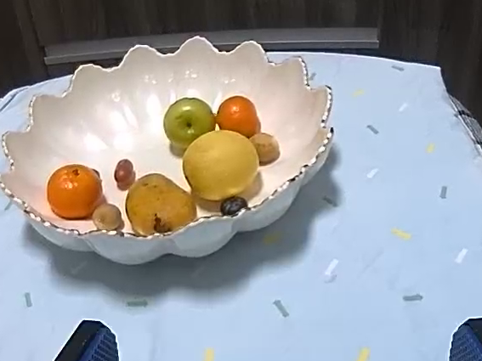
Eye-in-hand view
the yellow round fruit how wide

about 2.3 inches

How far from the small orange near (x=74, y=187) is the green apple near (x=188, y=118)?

about 4.7 inches

